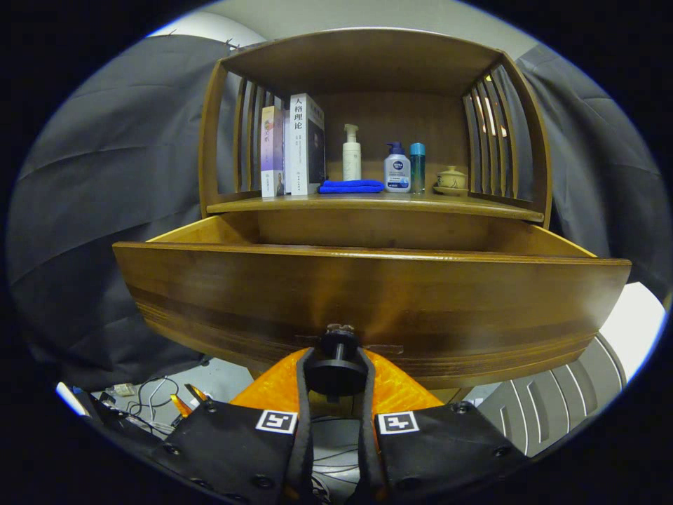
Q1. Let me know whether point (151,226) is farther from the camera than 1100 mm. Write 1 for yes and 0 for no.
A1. 0

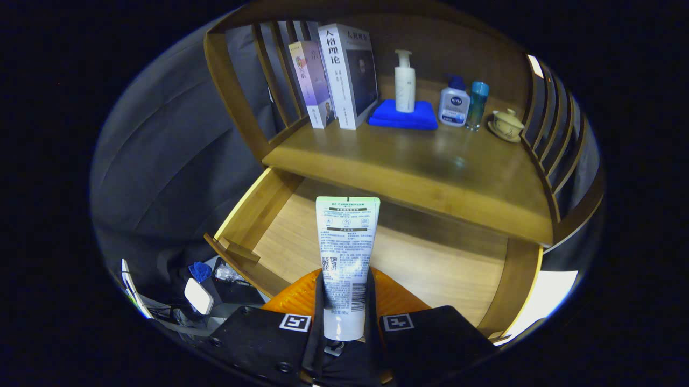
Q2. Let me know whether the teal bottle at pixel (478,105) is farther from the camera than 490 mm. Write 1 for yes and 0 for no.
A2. 0

